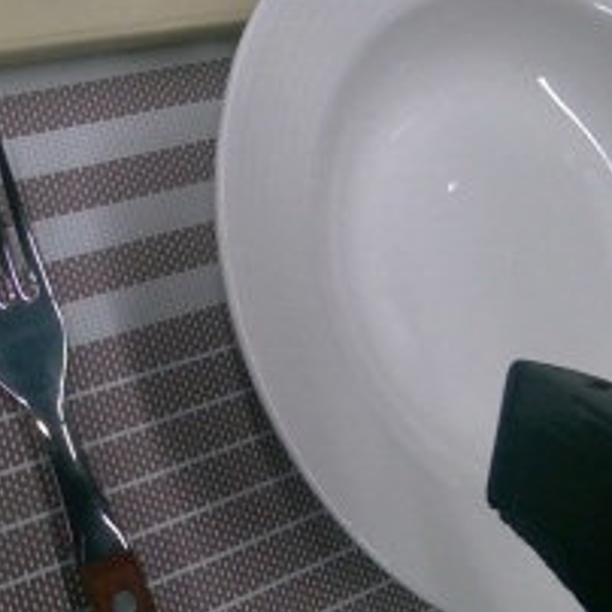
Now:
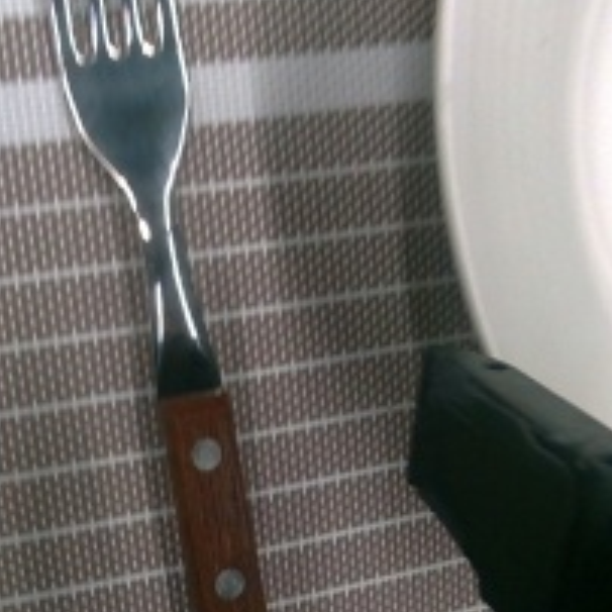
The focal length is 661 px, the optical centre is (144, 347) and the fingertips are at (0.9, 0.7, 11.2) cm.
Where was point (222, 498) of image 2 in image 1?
out of view
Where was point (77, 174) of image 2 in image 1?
out of view
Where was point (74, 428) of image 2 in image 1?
[14, 604]
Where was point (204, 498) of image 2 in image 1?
out of view
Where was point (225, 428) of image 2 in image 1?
[136, 579]
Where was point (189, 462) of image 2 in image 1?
out of view
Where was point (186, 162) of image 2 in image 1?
[70, 375]
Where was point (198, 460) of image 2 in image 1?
[119, 611]
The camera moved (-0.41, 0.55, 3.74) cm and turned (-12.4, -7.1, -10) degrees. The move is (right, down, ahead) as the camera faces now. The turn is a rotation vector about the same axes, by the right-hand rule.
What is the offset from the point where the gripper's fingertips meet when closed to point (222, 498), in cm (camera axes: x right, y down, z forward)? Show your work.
Same point in image 1: out of view, so can't triangulate
Depth ≈ 12.9 cm
Right of the camera = (x − centre x) × depth / focal length = (222 − 144) × 12.9 / 661 = 1.5 cm
Down from the camera = (y − centre y) × depth / focal length = (498 − 347) × 12.9 / 661 = 2.9 cm
From the fingertips = (right, down, depth) − fingertips = (1.5, 2.9, 12.9) − (0.9, 0.7, 11.2) = (0.6, 2.2, 1.7) cm
Would closing now pinch that exact spot? no
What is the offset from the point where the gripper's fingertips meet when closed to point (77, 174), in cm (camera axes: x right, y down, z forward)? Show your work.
Same point in image 1: out of view, so can't triangulate
Depth ≈ 12.5 cm
Right of the camera = (x − centre x) × depth / focal length = (77 − 144) × 12.5 / 661 = -1.3 cm
Down from the camera = (y − centre y) × depth / focal length = (174 − 347) × 12.5 / 661 = -3.3 cm
From the fingertips = (right, down, depth) − fingertips = (-1.3, -3.3, 12.5) − (0.9, 0.7, 11.2) = (-2.2, -4.0, 1.3) cm
Would closing now pinch that exact spot? no
